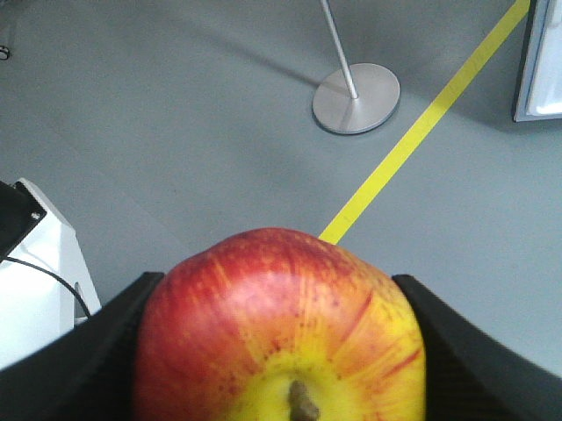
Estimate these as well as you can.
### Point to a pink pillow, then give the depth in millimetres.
not in the image

### Nearer to camera: pixel [328, 244], or the red apple located at [277, 329]?
the red apple located at [277, 329]

